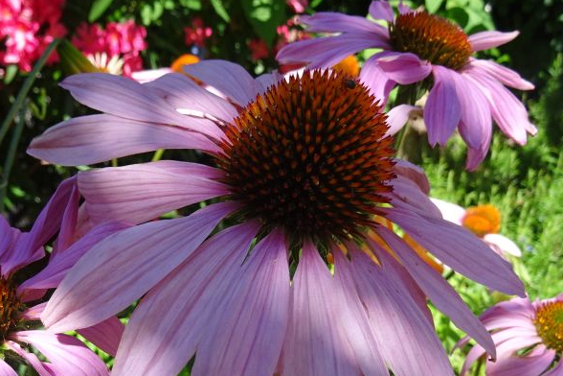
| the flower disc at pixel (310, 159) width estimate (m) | 0.04 |
